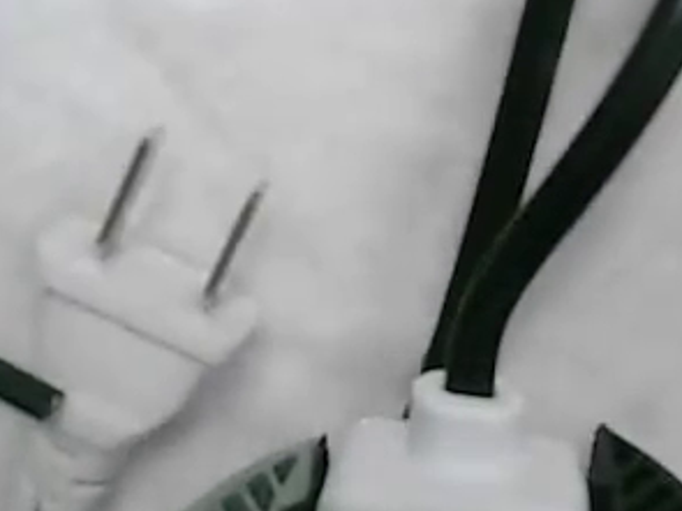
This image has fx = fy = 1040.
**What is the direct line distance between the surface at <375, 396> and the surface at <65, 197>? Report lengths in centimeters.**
4.5 centimeters

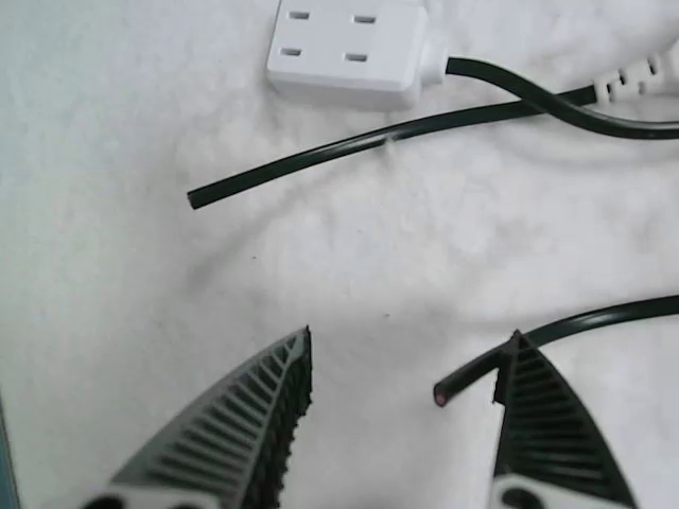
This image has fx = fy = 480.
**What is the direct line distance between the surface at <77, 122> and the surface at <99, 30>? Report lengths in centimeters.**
3.8 centimeters

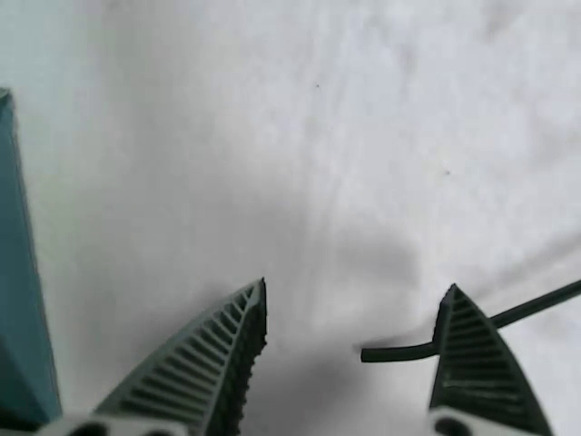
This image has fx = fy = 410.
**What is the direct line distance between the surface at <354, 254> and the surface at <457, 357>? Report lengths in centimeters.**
5.2 centimeters

